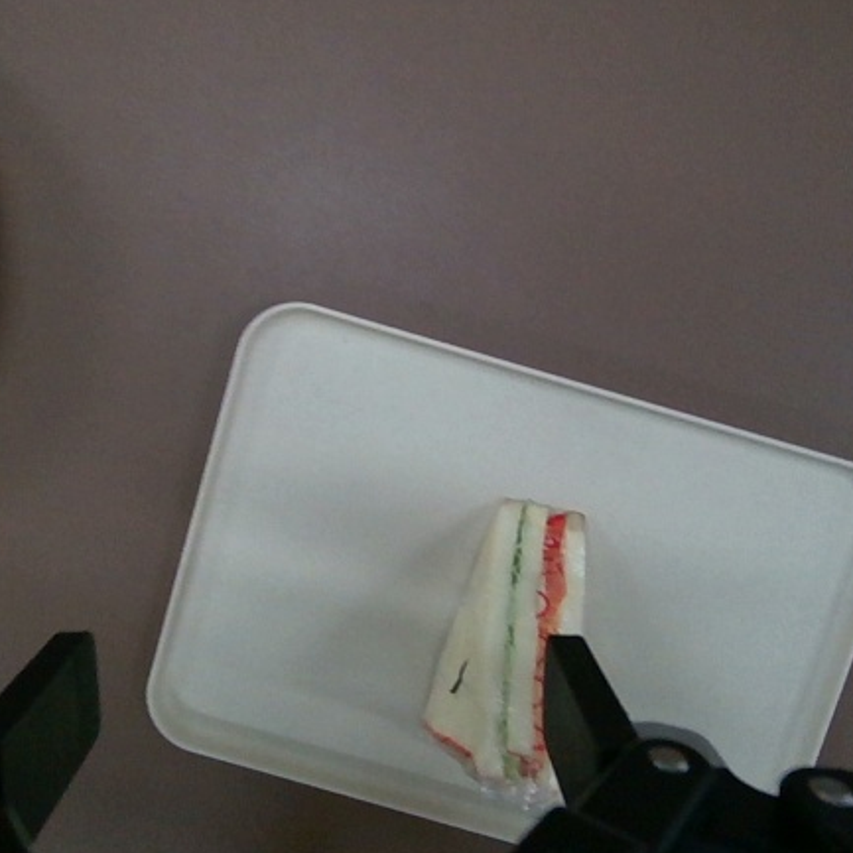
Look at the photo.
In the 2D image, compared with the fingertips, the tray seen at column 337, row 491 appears higher.
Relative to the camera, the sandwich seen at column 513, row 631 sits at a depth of 38.9 cm.
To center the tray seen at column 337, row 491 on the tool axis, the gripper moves 1.2 cm to the left and 4.4 cm down.
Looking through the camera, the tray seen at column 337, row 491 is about 43.3 cm away.
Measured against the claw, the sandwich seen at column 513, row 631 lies right.
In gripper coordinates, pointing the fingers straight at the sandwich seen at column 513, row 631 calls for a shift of 7.9 cm to the right and 10.2 cm down.
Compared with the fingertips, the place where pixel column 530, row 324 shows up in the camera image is higher.
